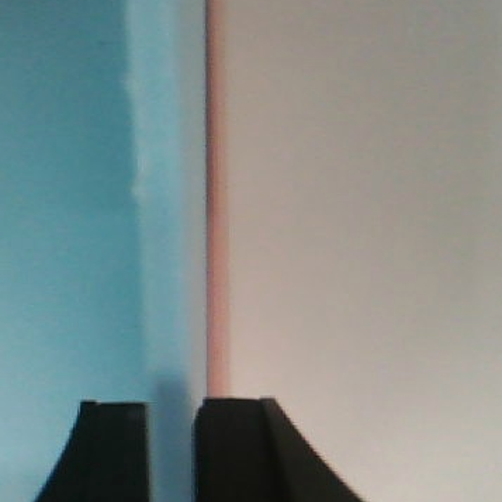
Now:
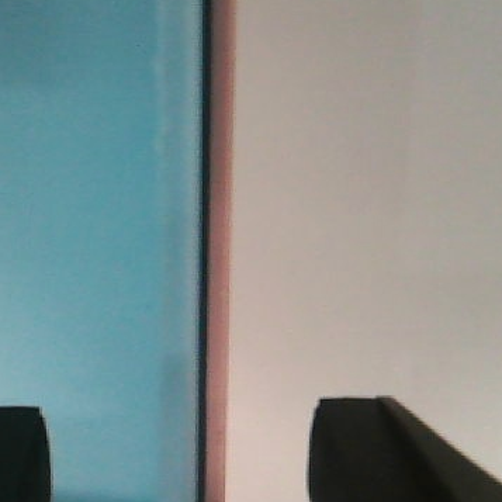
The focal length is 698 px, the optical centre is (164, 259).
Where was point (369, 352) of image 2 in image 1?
[362, 324]
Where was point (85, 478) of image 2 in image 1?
hidden
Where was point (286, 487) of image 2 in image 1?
hidden
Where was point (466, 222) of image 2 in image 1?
[440, 206]
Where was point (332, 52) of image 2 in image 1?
[319, 66]
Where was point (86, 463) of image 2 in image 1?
hidden
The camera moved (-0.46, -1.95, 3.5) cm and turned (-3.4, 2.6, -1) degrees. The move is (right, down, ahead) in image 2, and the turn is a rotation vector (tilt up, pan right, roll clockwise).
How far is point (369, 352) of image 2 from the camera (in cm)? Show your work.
Same point in image 1: (362, 324)
Lens distortion: small
Corrected for the turn = (362, 324) rotated by (3.4, -2.6, 1) degrees = (327, 285)
Shift in y = 285 − 352 = -67 px
Pixels from centre = 285 − 259 = 26 px
Depth = (focal length × move down − pixels from centre × move ahead) / shift = (698 × (-1.95) − 26 × 3.5) / (-67) = (-1361.1 − 91) / (-67) = -1452.1 / (-67) = 21.7 cm
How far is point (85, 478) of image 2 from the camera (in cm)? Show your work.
Same point in image 1: hidden, so can't triangulate
Depth by eye ≈ 23.3 cm
